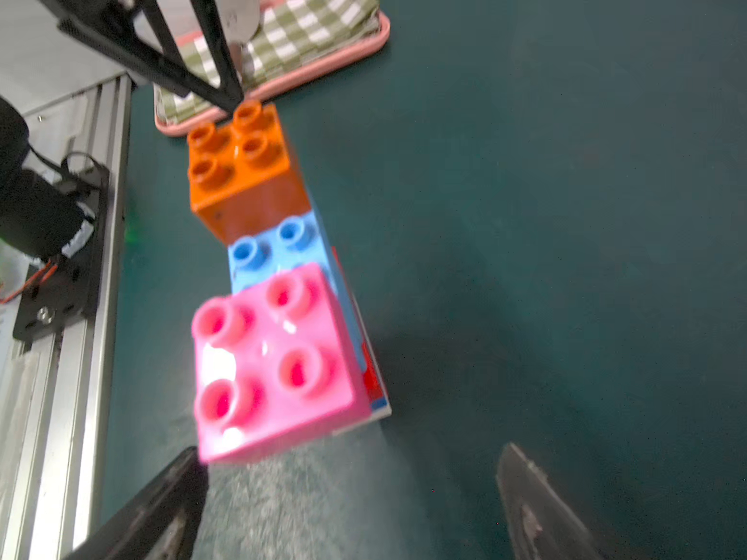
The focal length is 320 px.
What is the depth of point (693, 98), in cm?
28.1
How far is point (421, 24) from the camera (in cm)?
42.4
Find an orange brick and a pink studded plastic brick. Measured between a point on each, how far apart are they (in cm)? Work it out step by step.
Orange brick: pixel (246, 179), depth ~ 9.9 cm
Pink studded plastic brick: pixel (281, 389), depth ~ 6.4 cm
Gap in the image plane ~ 5.2 cm
Depth gap = 9.9 - 6.4 = 3.5 cm
Straight-line distance = sqrt(gap in the image plane**2 + depth gap**2) = sqrt(5.2**2 + 3.5**2) = 6.3 cm
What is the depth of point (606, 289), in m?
0.218
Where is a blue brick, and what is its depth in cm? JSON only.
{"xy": [290, 245], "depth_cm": 9.5}
